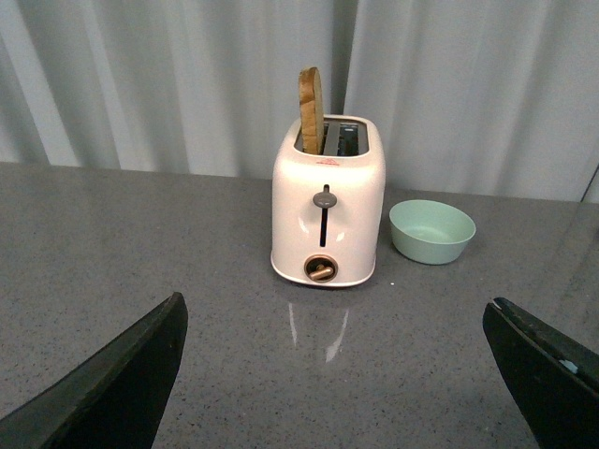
Between the white toaster and the mint-green bowl, the object deeper in the scene is the mint-green bowl.
The width across the mint-green bowl works out to 11.2 centimeters.
Side to side, the width of the white toaster is about 12.0 centimeters.
The white toaster at pixel 328,195 and the mint-green bowl at pixel 431,231 are 27.8 centimeters apart.
